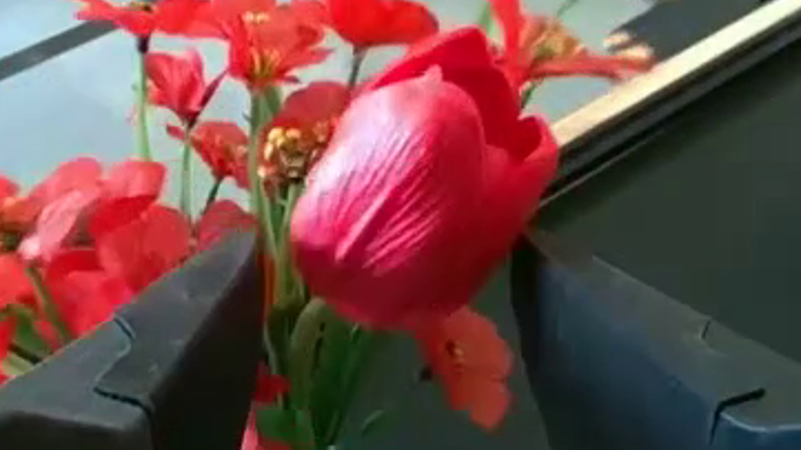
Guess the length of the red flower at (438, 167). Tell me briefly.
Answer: It comes to about 4.4 centimeters.
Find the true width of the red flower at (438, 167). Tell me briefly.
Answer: Around 3.0 centimeters across.
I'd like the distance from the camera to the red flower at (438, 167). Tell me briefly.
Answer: Close to 9.6 centimeters.
